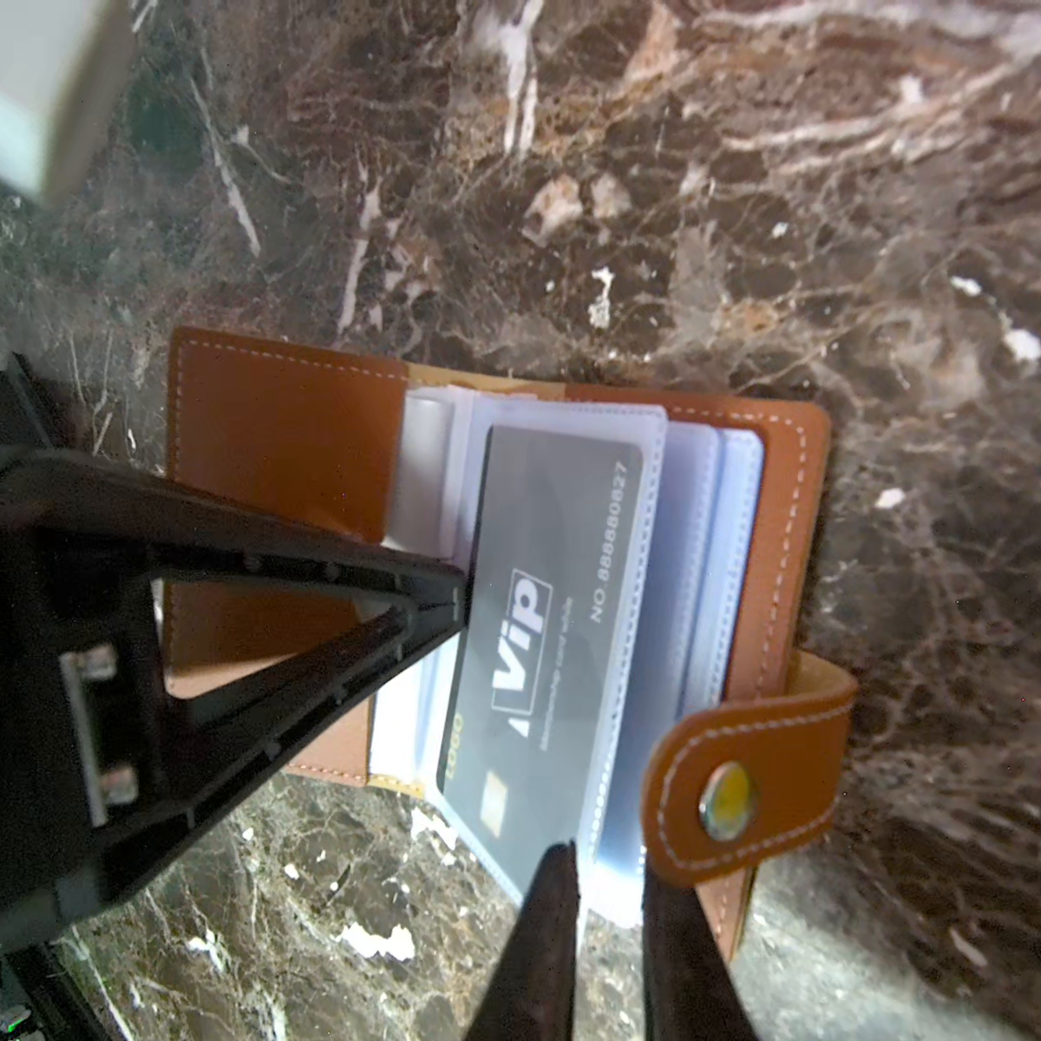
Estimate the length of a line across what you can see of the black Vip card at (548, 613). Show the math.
Physical span ≈ 8.5 cm
Opposite edges: (507, 878), (576, 436)
Span in the image = √((576 − 507)² + (878 − 436)²) = 447 px
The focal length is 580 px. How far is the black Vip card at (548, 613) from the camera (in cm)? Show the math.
Depth = focal length × physical span / span in the image = 580 × 8.5 / 447 = 11.0 cm
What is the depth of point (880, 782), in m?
0.10
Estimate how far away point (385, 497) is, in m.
0.14
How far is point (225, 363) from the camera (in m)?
0.14
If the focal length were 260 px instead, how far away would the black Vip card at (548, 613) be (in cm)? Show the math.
Depth = focal length × physical span / span in the image = 260 × 8.5 / 447 = 4.9 cm
